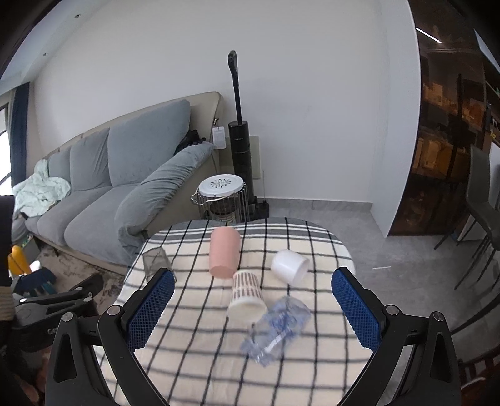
Judging by the image, how wide do you think the pink cup @ 224,239 is? Tell me briefly. 6.8 cm, roughly.
Between the pink cup @ 224,239 and the checked cloth, what's closest to the camera? Answer in a sentence. The nearer one is the checked cloth.
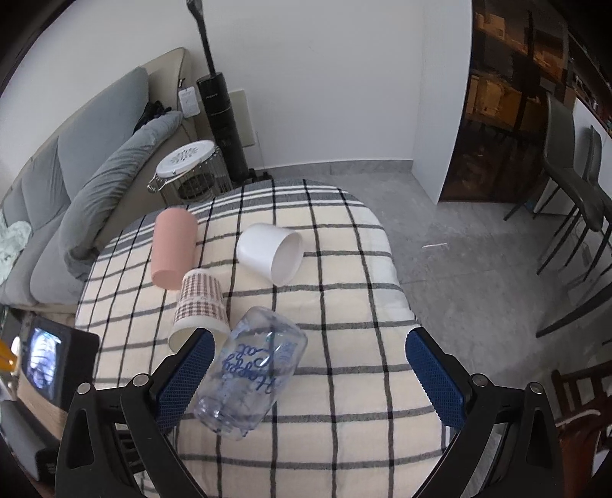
Judging by the image, how wide do you think the white cup @ 271,249 is? Tell me briefly. 8.3 cm, roughly.
Between the white cup @ 271,249 and the white lid, what's closest to the camera? Answer in a sentence. The nearer one is the white cup.
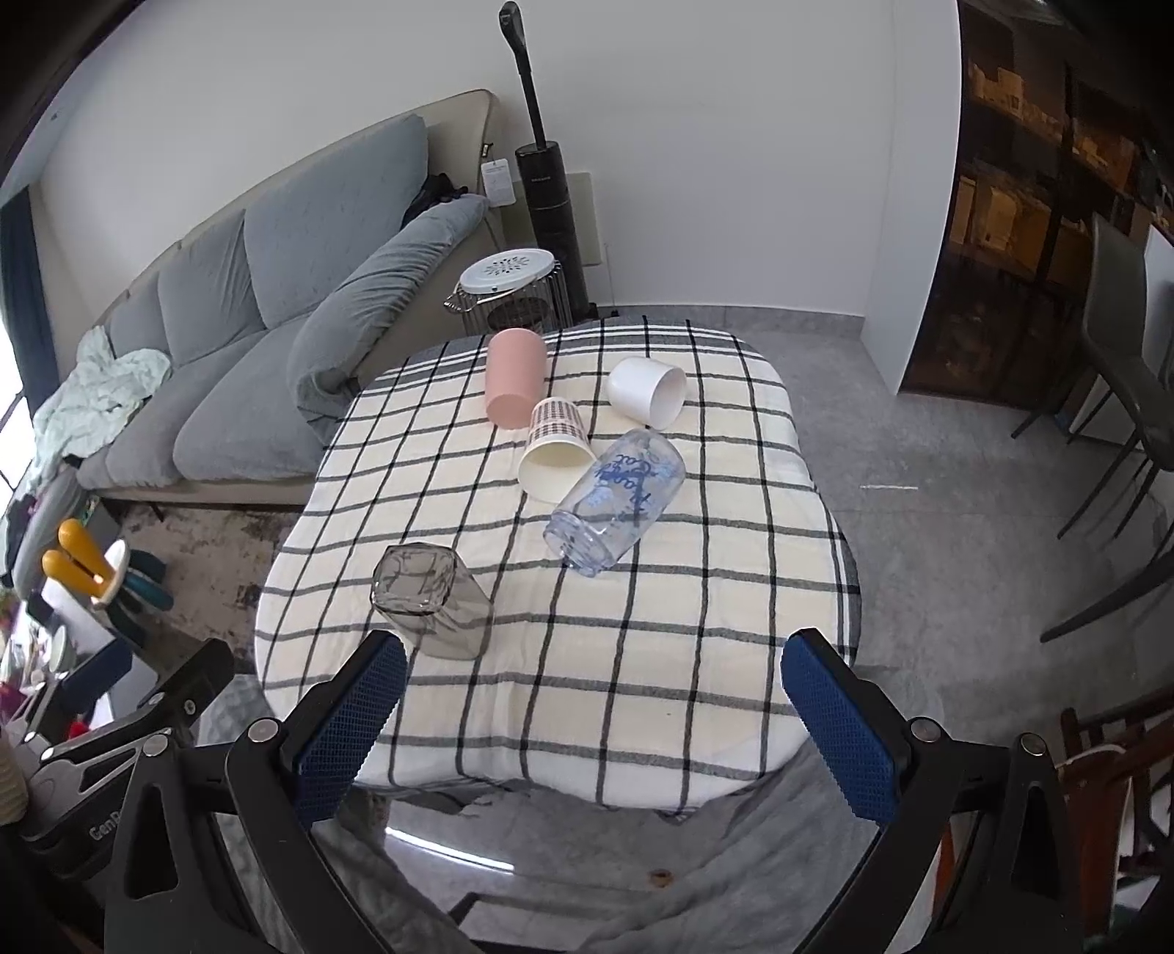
Between the patterned paper cup @ 556,455 and the checked cloth, what's closest to the camera? Answer in a sentence. The nearer one is the checked cloth.
